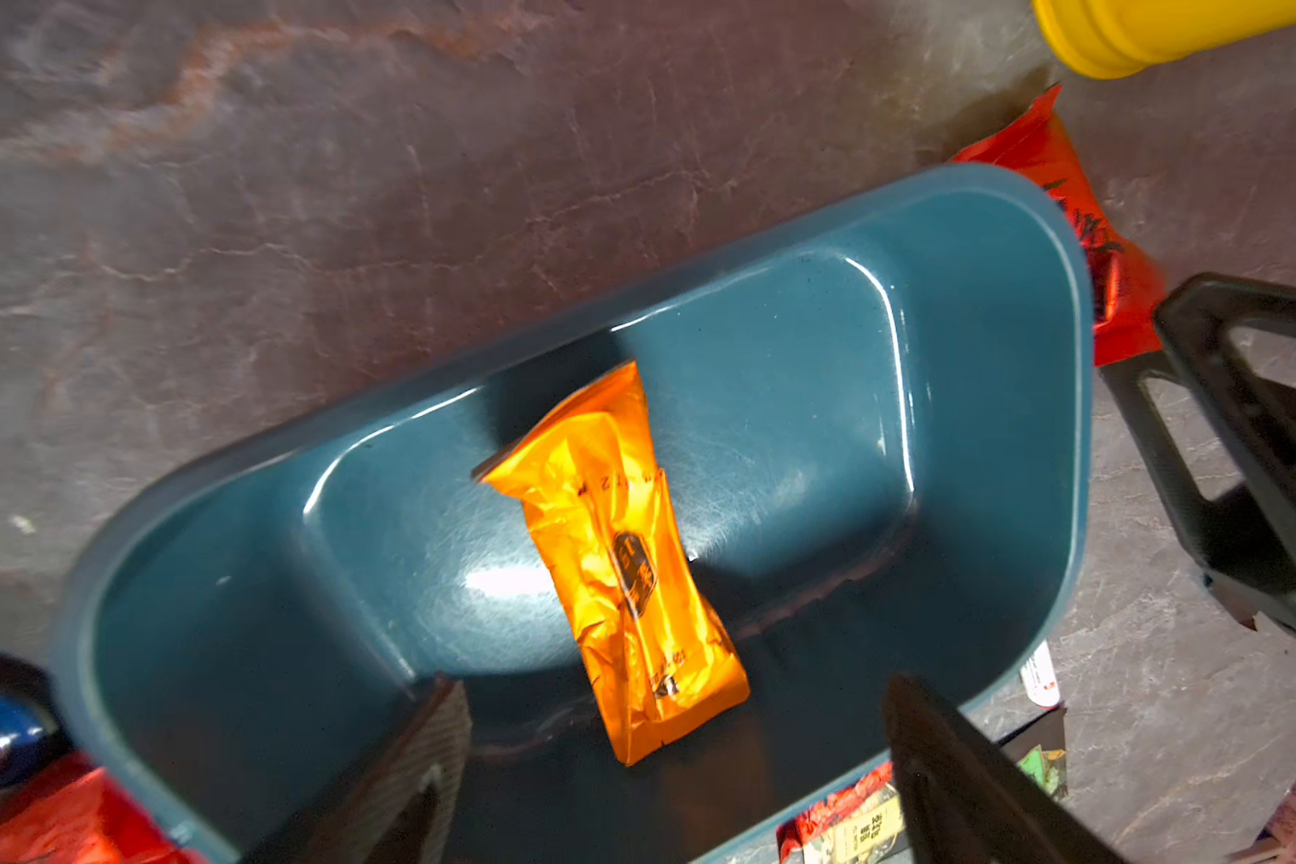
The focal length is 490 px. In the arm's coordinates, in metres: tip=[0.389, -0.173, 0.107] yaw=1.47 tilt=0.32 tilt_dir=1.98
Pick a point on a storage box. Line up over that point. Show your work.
Storage box: at (815, 359)
Going straight down, the gripper lands at: (623, 540)
Offset right in the picture ≈ 0.079 m
Offset up in the picture ≈ 0.043 m
Picture right, in the arm's axes = (cos(yaw), sin(yaw)) = (cos(1.47), sin(1.47)) = (0.101, 0.995)
Picture up, in the arm's axes = (-sin(yaw), cos(yaw)) = (-0.995, 0.101)
Move = offset right × picture right + offset up × picture up = 0.079 × (0.101, 0.995) + 0.043 × (-0.995, 0.101) = (-0.035, 0.083) m
New position = tip + move = (0.389, -0.173) + (-0.035, 0.083) = (0.354, -0.090) m
Distance to move = √((-0.035)² + 0.083²) = 0.090 m
Already lined up (within 0.02 m)? 0.090 ≥ 0.02, so no
